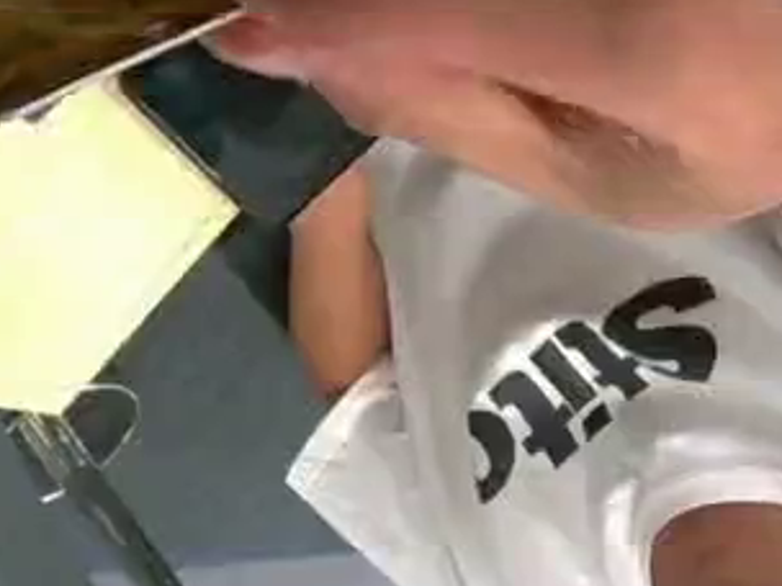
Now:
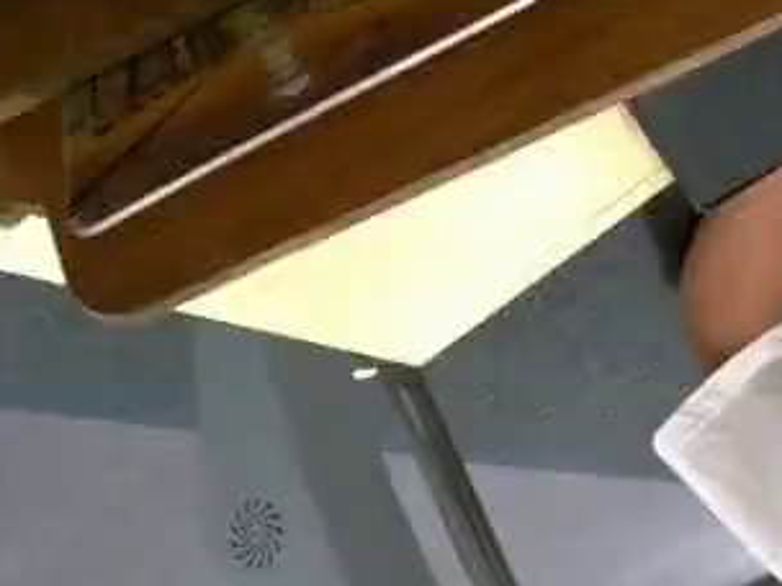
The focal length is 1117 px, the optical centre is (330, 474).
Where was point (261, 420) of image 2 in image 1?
out of view
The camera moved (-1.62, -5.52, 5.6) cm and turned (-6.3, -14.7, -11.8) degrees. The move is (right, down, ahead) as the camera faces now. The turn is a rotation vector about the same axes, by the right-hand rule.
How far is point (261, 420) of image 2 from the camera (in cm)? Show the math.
Same point in image 1: out of view, so can't triangulate
Depth: about 142.9 cm
